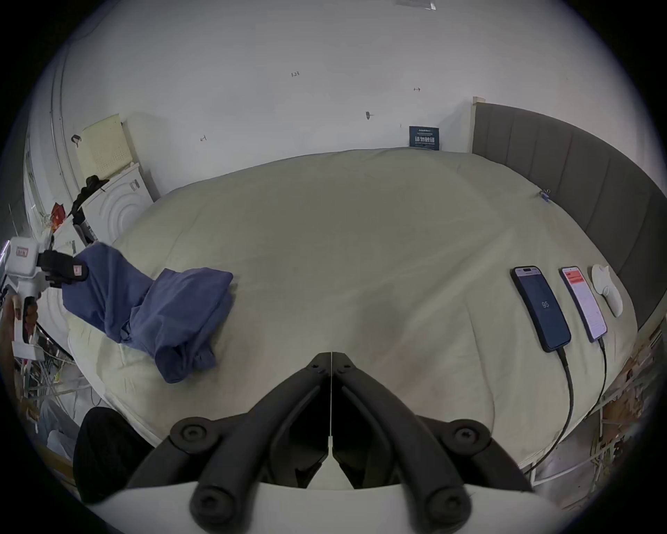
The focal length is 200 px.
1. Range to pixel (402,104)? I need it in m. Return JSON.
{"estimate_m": 0.746}
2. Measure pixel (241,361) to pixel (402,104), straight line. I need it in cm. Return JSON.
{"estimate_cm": 119.0}
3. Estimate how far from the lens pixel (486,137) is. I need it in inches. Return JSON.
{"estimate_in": 24.2}
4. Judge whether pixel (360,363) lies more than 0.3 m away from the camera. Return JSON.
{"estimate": false}
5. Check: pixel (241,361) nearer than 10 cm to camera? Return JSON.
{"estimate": false}
